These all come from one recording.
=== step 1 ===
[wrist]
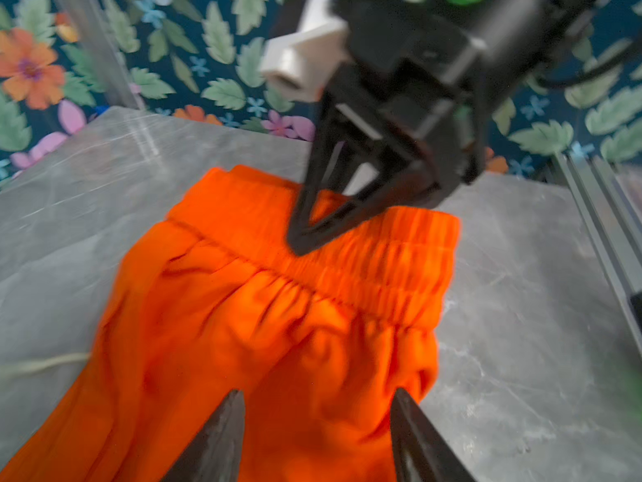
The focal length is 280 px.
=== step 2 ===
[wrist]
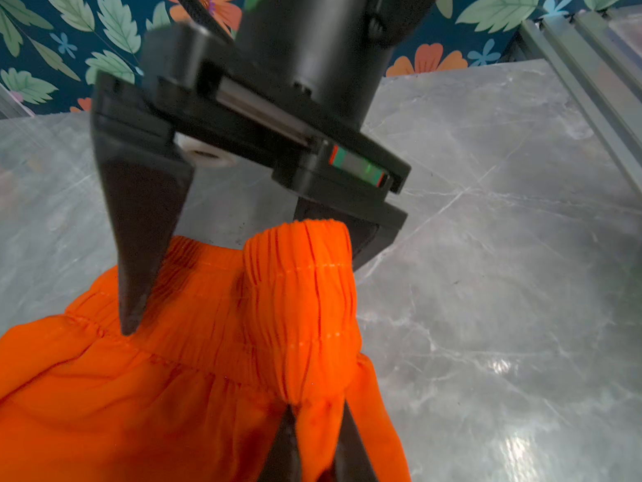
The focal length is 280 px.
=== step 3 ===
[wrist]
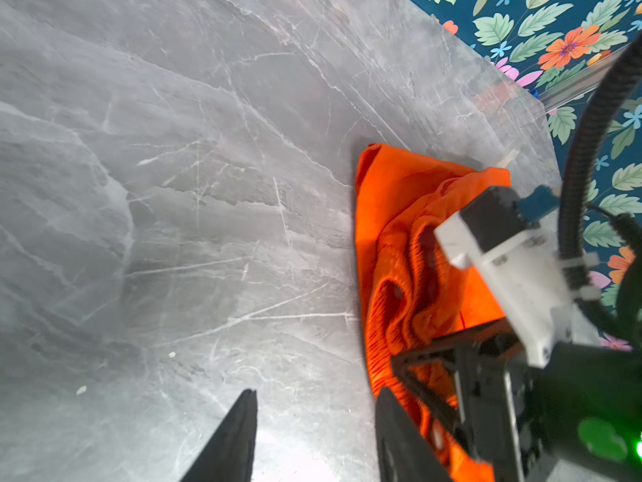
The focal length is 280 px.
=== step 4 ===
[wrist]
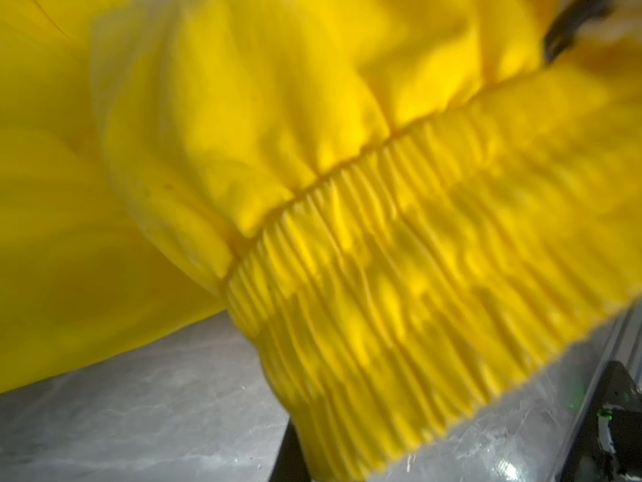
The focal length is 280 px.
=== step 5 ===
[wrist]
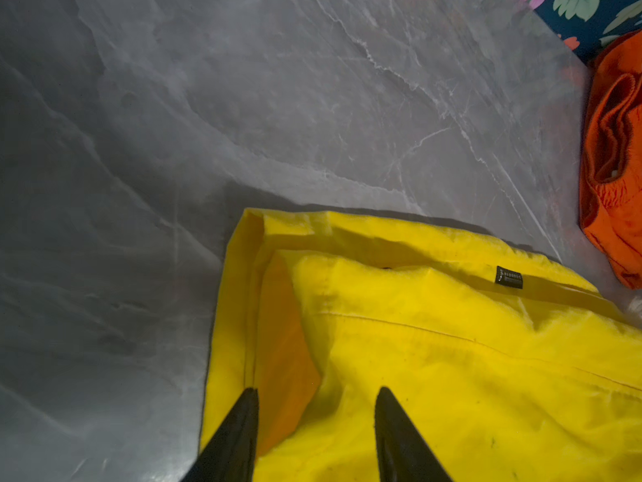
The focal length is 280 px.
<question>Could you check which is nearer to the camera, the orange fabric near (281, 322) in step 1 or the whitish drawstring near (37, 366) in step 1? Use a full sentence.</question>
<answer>Between the orange fabric near (281, 322) in step 1 and the whitish drawstring near (37, 366) in step 1, the lens is nearest to the orange fabric.</answer>
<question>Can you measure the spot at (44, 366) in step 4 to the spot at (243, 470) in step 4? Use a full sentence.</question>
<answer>The vector from the spot at (44, 366) in step 4 to the spot at (243, 470) in step 4 has a length of 13.7 cm.</answer>
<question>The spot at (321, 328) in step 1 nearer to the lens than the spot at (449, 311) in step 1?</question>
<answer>yes</answer>
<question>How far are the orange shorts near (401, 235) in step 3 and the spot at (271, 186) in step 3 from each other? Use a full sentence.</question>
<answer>The estimated distance from the spot at (271, 186) in step 3 to the orange shorts near (401, 235) in step 3 is 11.4 cm.</answer>
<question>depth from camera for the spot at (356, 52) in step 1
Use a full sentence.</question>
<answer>The camera's distance to the spot at (356, 52) in step 1 comes out to 9.8 cm.</answer>
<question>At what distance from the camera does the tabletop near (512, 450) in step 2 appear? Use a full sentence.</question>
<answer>The distance between the lens and the tabletop near (512, 450) in step 2 is 12.1 cm.</answer>
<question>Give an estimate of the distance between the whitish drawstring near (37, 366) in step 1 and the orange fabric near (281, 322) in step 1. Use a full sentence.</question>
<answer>The segment joining the whitish drawstring near (37, 366) in step 1 and the orange fabric near (281, 322) in step 1 has a length of 23.1 cm.</answer>
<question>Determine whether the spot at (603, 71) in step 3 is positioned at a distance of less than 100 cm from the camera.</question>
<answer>yes</answer>
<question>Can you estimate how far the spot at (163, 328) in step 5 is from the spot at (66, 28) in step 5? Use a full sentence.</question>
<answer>Taking depth into account, the spot at (66, 28) in step 5 and the spot at (163, 328) in step 5 are 11.5 cm apart.</answer>
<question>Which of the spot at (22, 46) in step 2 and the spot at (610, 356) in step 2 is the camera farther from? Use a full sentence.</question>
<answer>Depth comparison of the spot at (22, 46) in step 2 and the spot at (610, 356) in step 2: the farther is the spot at (22, 46) in step 2.</answer>
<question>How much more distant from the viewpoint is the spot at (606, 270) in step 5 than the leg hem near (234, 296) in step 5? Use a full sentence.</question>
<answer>Measured from the camera, the spot at (606, 270) in step 5 sits behind the leg hem near (234, 296) in step 5 by 27.5 cm.</answer>
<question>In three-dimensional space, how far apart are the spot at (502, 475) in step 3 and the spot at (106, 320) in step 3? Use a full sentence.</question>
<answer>The direct distance between the spot at (502, 475) in step 3 and the spot at (106, 320) in step 3 works out to 22.0 cm.</answer>
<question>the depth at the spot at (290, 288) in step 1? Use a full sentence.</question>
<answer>The camera's distance to the spot at (290, 288) in step 1 comes out to 14.8 cm.</answer>
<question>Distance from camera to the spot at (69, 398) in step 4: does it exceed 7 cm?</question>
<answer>yes</answer>
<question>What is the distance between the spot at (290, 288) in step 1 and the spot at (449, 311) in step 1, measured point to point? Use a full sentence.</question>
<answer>A straight line from the spot at (290, 288) in step 1 to the spot at (449, 311) in step 1 would be 18.3 cm long.</answer>
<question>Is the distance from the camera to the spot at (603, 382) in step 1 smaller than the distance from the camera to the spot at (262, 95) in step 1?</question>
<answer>yes</answer>
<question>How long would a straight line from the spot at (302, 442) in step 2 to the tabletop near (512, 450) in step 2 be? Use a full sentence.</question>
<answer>The 3D distance between the spot at (302, 442) in step 2 and the tabletop near (512, 450) in step 2 comes to 11.0 cm.</answer>
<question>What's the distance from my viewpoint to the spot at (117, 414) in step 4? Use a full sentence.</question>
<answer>The camera is separated from the spot at (117, 414) in step 4 by 16.9 cm.</answer>
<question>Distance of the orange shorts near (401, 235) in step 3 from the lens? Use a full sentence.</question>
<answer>Along the camera's viewing axis, the orange shorts near (401, 235) in step 3 is 23.4 cm out.</answer>
